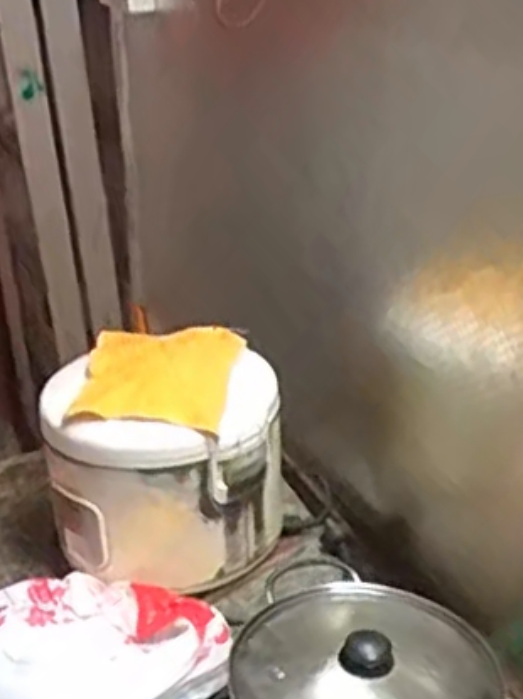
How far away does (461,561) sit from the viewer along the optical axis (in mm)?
1198

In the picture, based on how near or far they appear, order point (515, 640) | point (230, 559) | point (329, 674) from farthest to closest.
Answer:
1. point (230, 559)
2. point (515, 640)
3. point (329, 674)

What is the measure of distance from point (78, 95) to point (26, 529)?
114.5 cm

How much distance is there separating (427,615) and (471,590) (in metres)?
0.375

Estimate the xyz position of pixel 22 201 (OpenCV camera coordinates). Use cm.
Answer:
(-55.4, -33.6, 224.6)

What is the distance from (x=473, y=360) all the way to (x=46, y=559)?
62.9cm

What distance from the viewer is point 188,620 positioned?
948mm

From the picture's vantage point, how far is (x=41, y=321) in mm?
2666

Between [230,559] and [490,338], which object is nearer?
[490,338]

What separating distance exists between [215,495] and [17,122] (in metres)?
1.247

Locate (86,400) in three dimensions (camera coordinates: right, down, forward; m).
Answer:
(-0.185, 0.056, 1.003)

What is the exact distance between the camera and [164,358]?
1.081 metres

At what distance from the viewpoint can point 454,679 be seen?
2.560 feet

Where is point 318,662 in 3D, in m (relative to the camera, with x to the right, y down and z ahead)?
(0.048, 0.263, 0.778)

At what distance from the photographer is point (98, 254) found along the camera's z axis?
2.326m

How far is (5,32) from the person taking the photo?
1944mm

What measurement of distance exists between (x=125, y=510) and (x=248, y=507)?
5.44 inches

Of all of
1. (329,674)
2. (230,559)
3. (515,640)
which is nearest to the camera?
(329,674)

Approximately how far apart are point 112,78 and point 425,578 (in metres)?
1.245

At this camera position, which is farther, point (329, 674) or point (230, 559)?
point (230, 559)

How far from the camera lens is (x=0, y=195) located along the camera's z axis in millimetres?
2355

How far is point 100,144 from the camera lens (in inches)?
85.06
